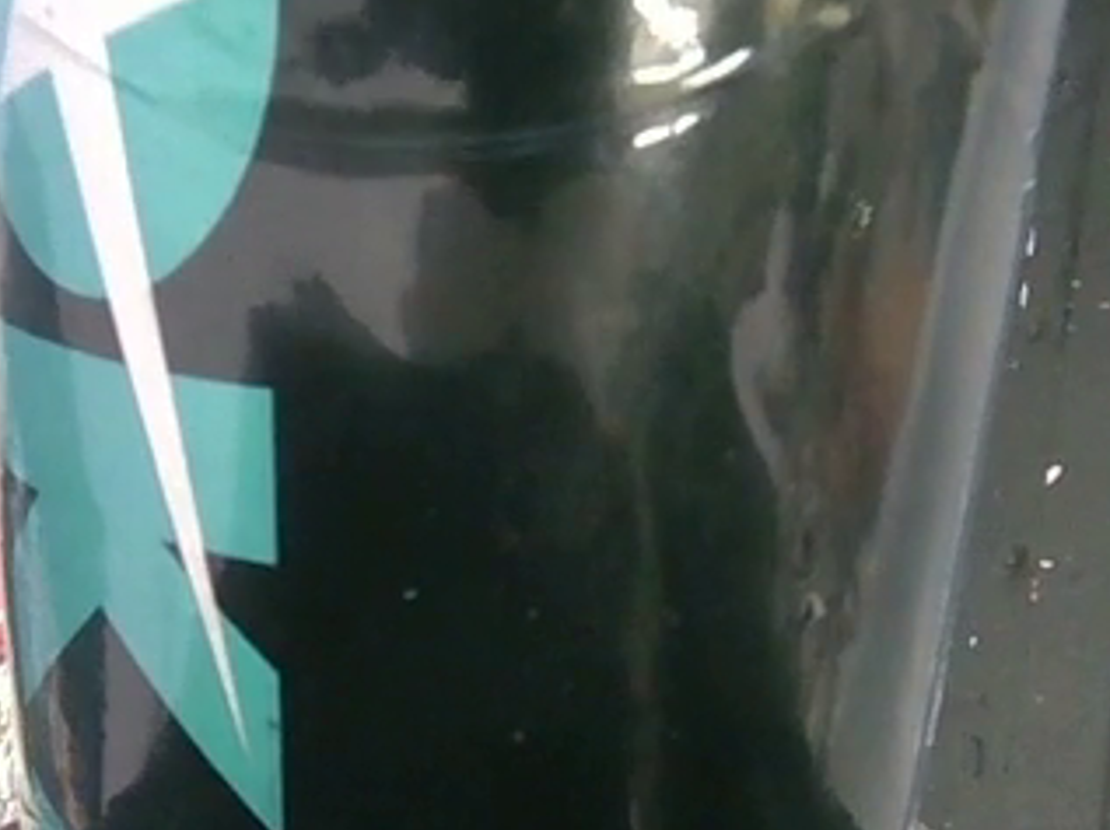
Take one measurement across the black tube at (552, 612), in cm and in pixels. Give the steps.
Physical span ≈ 5.4 cm
Edge pixels: (12, 612), (947, 612)
Span in pixels = 947 − 12 = 935 px
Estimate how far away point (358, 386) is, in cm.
7.2
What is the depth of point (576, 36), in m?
0.066
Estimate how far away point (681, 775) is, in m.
0.079
